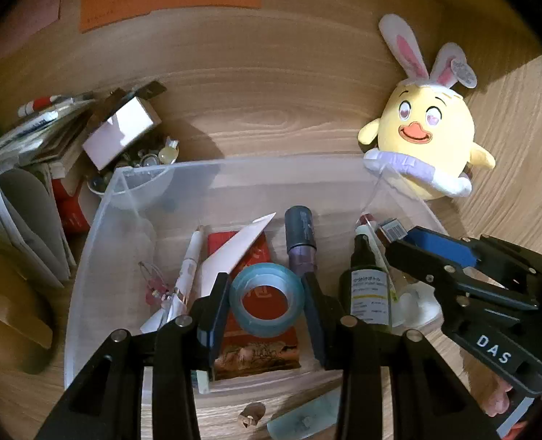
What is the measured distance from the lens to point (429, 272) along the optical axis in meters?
0.103

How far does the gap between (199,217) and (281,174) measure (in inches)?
3.41

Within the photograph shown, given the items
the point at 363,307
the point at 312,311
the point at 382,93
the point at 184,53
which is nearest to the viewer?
the point at 312,311

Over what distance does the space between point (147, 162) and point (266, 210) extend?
129mm

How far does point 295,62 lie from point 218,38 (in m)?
0.101

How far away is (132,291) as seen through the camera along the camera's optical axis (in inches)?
5.44

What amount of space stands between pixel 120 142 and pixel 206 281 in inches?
5.87

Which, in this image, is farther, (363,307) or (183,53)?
(183,53)

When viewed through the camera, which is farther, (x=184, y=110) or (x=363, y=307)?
(x=184, y=110)

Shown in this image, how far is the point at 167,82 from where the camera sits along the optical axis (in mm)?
202

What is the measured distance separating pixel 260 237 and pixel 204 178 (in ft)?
0.240

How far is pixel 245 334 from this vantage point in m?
0.125

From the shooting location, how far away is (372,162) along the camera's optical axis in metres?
0.206

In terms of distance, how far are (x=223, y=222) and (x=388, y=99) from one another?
13.01 inches

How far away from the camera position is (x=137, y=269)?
6.13 inches

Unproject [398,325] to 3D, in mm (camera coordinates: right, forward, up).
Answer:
(110, 154, -90)

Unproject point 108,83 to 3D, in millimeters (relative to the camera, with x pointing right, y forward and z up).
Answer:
(-184, 168, 158)

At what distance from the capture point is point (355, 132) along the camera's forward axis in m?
0.335

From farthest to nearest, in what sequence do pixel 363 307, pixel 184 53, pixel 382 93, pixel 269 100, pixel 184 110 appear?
pixel 382 93 > pixel 269 100 > pixel 184 110 > pixel 184 53 > pixel 363 307

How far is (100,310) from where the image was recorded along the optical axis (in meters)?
0.091

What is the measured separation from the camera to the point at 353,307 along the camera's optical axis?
13.8 cm

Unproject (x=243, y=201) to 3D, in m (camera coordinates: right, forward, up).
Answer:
(-0.025, 0.204, 0.017)

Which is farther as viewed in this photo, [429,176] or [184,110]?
[184,110]
